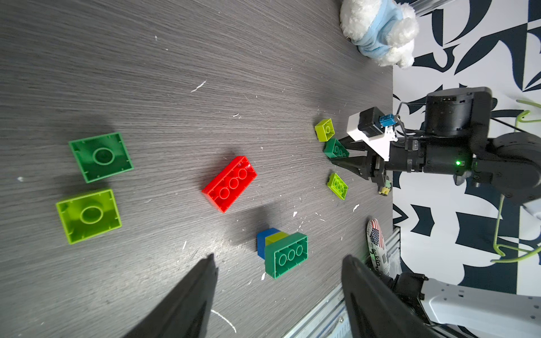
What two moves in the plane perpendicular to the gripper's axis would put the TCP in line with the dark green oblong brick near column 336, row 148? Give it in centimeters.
Right 12.4 centimeters, down 6.2 centimeters.

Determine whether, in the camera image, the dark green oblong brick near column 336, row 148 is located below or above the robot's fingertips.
Above.

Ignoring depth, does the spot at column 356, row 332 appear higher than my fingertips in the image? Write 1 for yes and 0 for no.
0.

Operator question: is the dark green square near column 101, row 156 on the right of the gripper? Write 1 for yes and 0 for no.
0

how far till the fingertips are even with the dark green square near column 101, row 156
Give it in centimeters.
7.8 centimeters.

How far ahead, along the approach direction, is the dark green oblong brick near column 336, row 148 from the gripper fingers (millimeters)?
292 millimeters.

